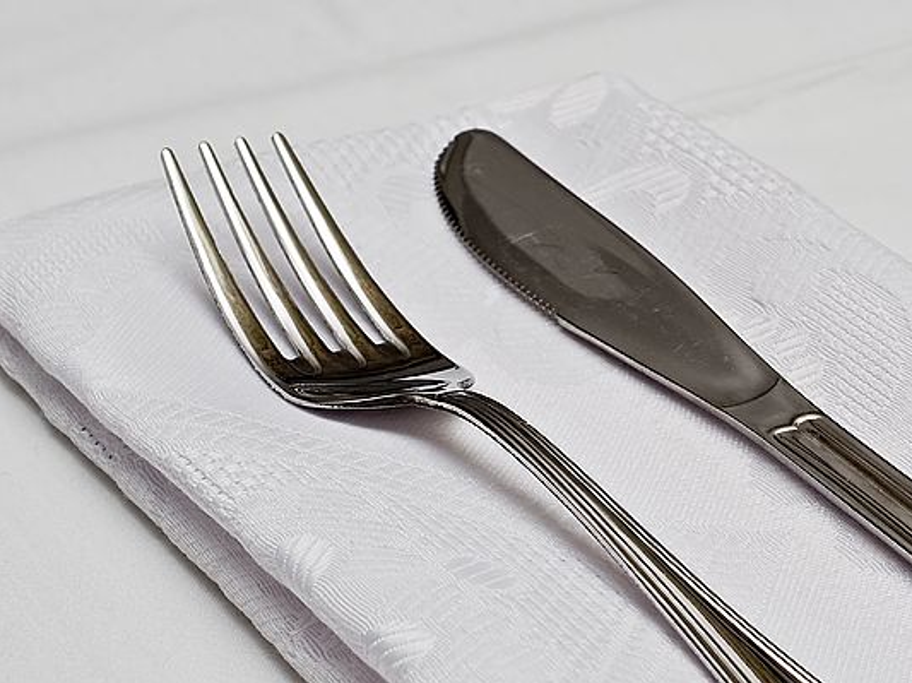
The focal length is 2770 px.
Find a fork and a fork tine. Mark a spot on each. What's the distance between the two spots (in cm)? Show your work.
Fork: at (736, 654), depth ≈ 41.3 cm
Fork tine: at (221, 274), depth ≈ 50.0 cm
Offset in the image plane ≈ 11.4 cm
Depth offset = 50.0 - 41.3 = 8.7 cm
Distance = sqrt(offset in the image plane^2 + depth offset^2) = sqrt(11.4^2 + 8.7^2) = 14.3 cm
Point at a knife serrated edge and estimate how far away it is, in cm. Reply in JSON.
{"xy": [476, 249], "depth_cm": 51.9}
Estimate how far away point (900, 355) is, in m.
0.48
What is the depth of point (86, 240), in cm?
51.0
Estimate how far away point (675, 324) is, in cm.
49.2
